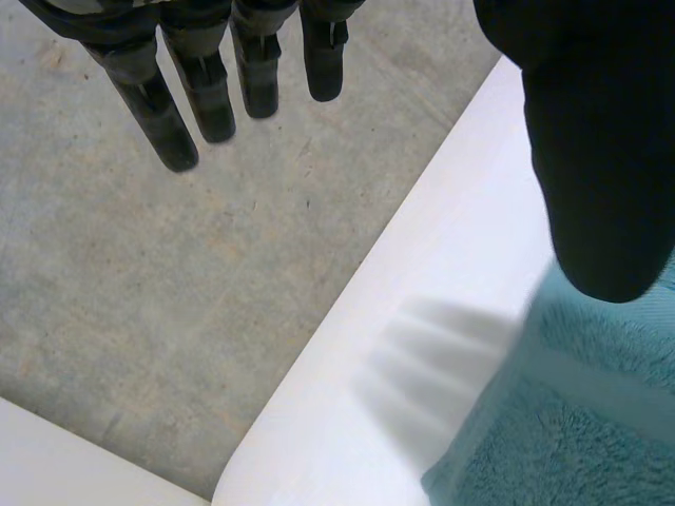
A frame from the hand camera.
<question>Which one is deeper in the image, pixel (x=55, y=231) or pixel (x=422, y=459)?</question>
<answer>Pixel (x=55, y=231).</answer>
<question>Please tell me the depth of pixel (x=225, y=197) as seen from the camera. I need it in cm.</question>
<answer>48.6 centimeters.</answer>
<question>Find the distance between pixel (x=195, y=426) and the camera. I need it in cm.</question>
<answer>48.6 centimeters.</answer>
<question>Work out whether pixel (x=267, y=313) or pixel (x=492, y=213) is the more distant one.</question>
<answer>Pixel (x=267, y=313).</answer>
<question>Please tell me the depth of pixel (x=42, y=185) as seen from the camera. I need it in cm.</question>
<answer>43.2 centimeters.</answer>
